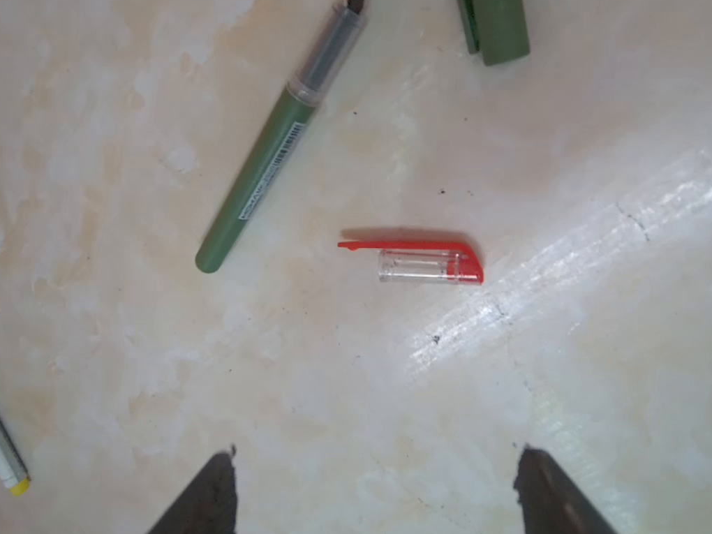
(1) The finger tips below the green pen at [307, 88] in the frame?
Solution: yes
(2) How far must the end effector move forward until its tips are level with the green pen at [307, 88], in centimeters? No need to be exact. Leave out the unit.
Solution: 9
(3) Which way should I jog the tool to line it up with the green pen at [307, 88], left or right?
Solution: left
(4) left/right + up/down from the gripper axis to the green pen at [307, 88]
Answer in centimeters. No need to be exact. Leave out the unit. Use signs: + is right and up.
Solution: [-2, 5]
